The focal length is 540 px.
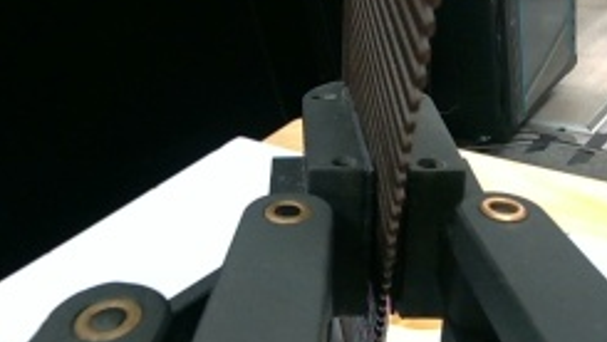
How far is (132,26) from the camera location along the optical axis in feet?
3.94

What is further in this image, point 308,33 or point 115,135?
point 308,33

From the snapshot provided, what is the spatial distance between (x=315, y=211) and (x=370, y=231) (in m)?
0.02

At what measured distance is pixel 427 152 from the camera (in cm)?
8.6

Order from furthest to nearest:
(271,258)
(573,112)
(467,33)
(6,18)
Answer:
(573,112)
(467,33)
(6,18)
(271,258)

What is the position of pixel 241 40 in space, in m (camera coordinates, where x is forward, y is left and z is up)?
(1.404, 0.161, 0.343)

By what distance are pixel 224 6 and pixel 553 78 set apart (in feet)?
4.10

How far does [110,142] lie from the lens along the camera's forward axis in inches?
48.67

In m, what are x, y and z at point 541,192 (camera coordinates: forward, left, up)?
(0.469, -0.211, -0.018)

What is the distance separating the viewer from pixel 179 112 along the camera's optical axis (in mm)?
1337

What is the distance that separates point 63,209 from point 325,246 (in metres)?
1.25

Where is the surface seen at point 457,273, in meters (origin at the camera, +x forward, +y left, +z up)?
(0.079, -0.023, -0.015)

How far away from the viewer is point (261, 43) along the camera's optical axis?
144.6 cm

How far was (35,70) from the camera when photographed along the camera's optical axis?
1.09 m

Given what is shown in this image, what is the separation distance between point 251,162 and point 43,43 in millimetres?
718

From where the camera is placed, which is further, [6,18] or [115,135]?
[115,135]

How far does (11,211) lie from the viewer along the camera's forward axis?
3.718ft

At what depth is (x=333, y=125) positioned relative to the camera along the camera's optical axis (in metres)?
0.10

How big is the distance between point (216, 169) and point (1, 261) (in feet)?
2.54

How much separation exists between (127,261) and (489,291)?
476 mm

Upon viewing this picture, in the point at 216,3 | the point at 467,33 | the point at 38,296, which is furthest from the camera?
the point at 467,33

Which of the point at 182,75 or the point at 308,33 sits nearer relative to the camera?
the point at 182,75

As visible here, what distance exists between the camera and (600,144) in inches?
64.96
